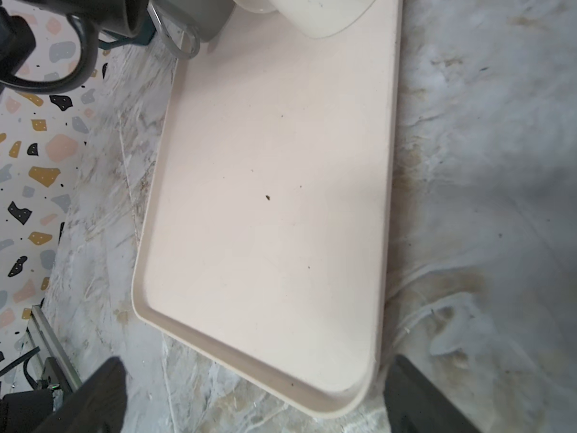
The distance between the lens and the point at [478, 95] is 16.2 cm.
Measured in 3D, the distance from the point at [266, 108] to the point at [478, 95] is 15.1 cm.
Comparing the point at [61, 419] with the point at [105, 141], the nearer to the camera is the point at [61, 419].
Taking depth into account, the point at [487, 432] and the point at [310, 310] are 9.2 cm apart.
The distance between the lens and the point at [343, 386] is 18.1 cm.
